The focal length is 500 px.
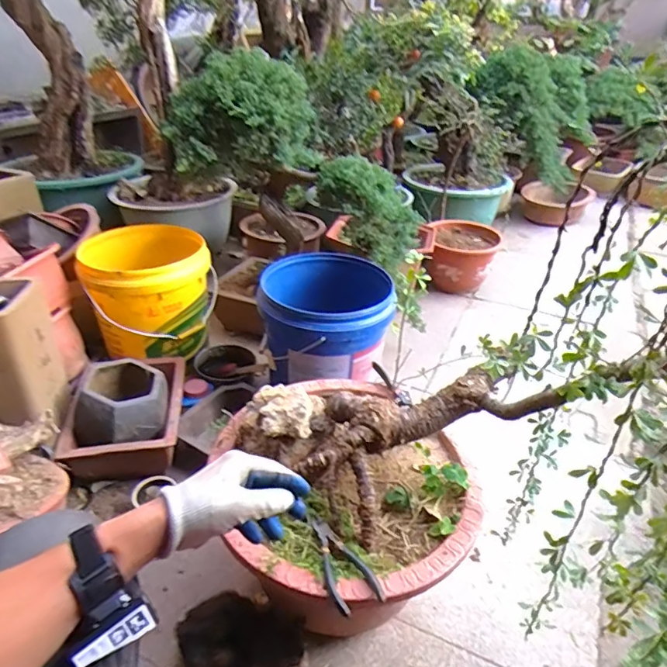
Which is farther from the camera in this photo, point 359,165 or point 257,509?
point 359,165

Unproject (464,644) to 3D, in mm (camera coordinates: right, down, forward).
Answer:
(220, 522, 830)

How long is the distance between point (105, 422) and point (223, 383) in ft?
1.065

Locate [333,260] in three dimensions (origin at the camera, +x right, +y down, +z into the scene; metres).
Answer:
(0.001, -0.181, 1.236)

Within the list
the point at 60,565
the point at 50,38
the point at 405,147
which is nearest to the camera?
the point at 60,565

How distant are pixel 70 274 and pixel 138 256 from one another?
0.190 metres

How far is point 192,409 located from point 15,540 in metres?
0.697

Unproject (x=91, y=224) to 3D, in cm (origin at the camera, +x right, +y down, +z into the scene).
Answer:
(-64.7, -29.1, 132.3)

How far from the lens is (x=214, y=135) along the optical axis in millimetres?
1125

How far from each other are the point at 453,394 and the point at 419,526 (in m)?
0.199

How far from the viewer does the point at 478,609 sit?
2.884 ft

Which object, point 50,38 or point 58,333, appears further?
point 50,38

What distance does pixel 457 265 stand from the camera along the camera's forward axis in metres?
1.774

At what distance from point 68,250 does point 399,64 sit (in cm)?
104.7

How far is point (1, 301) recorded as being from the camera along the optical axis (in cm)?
97.4

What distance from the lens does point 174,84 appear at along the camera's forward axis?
1.689 m

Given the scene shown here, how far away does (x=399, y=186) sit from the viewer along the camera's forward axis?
6.742 ft

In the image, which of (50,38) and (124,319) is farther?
(50,38)

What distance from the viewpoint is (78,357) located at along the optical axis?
124.0 centimetres

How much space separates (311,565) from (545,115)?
213.5 cm

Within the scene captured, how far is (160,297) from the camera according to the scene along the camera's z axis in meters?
1.194

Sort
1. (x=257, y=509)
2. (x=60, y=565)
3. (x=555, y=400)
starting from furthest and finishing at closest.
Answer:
(x=555, y=400) > (x=257, y=509) > (x=60, y=565)

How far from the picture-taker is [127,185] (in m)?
1.952
